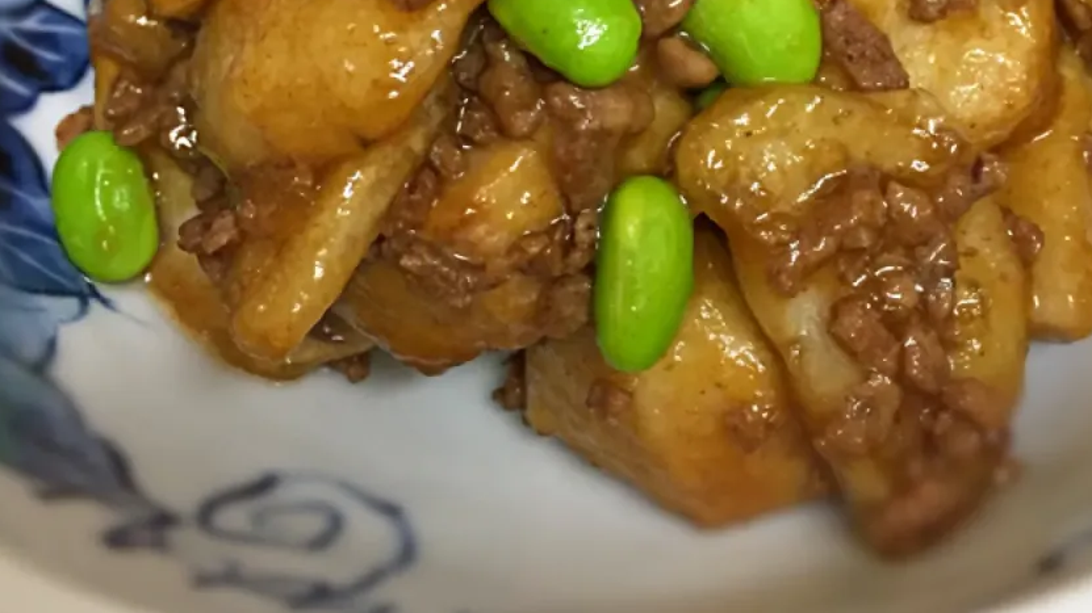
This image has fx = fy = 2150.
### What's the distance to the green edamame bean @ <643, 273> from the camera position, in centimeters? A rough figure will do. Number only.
17

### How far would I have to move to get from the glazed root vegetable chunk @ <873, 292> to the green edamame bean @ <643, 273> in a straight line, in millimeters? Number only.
19

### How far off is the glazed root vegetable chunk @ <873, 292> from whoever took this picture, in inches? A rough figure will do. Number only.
7

